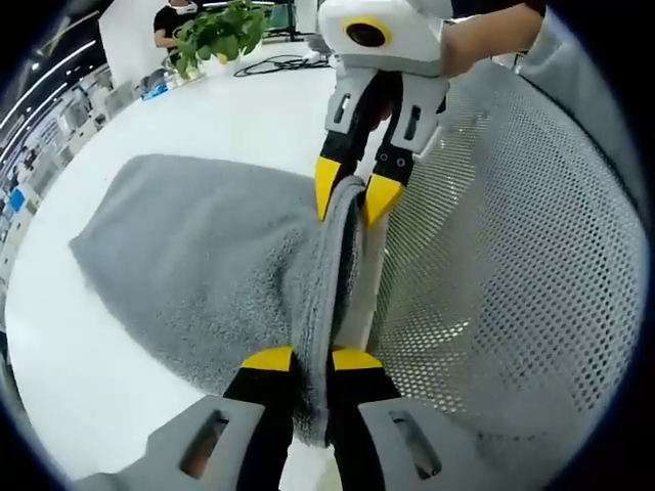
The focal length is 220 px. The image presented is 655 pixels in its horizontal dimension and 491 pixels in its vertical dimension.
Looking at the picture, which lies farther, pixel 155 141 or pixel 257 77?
pixel 257 77

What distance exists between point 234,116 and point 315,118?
13.9 centimetres

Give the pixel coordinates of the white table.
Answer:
(92, 368)

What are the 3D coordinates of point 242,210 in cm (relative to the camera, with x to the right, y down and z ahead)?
(-6.7, -3.3, 17.5)

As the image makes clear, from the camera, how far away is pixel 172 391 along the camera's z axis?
0.104m

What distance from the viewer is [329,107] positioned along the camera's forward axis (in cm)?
14.5

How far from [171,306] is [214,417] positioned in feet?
0.365

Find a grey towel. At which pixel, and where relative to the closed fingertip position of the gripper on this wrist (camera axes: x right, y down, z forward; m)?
(194, 256), offset (-0.094, -0.045, 0.023)

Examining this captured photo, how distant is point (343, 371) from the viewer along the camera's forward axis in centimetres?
7.9

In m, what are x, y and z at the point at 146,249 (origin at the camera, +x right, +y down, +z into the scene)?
(-0.158, 0.000, 0.151)

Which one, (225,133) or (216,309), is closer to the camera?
(216,309)

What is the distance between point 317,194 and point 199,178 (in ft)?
0.452

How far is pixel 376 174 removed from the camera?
0.445 feet

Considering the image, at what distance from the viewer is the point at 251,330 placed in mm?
119

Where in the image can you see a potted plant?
(215,31)

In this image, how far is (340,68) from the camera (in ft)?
0.426

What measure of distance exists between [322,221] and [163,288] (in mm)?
136

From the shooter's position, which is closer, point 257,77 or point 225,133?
point 225,133

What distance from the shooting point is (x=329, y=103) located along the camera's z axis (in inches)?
5.68

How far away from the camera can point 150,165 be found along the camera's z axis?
21.5 centimetres
